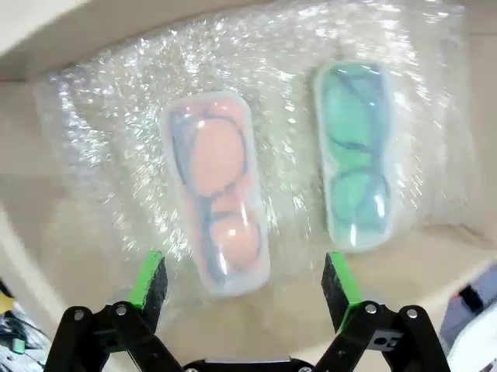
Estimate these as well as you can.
depth reading for the mint-green pack seen at x=356, y=155: 20.4 centimeters
true width of the pale pink pack seen at x=216, y=190: 6.6 centimeters
the pale pink pack seen at x=216, y=190 distance to camera: 22.3 centimeters
